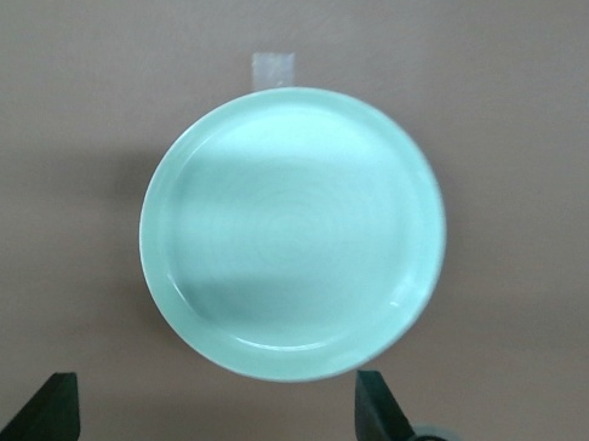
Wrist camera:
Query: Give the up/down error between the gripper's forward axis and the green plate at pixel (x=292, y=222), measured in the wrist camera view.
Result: Up 0.039 meters
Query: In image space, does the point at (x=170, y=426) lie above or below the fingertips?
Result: Below
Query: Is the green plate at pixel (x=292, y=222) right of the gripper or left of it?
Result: Right
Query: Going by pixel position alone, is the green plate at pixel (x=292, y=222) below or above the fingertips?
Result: Above
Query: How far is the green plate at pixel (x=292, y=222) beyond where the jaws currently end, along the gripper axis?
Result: 0.137 meters
